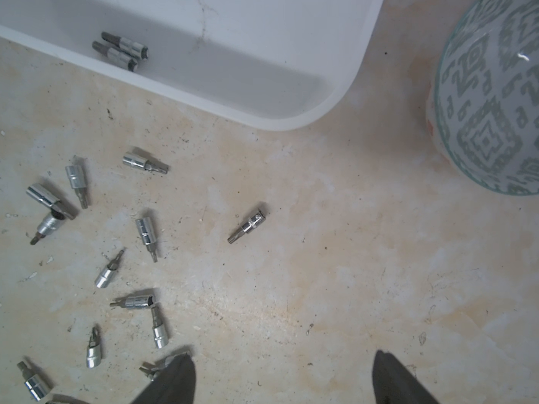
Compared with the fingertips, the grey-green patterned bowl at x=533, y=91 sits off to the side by 18 centimetres right.
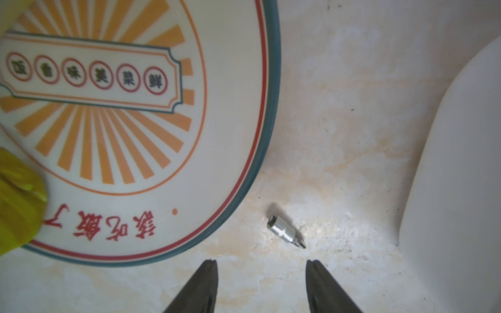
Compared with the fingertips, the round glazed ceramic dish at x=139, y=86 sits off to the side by 6 centimetres left.
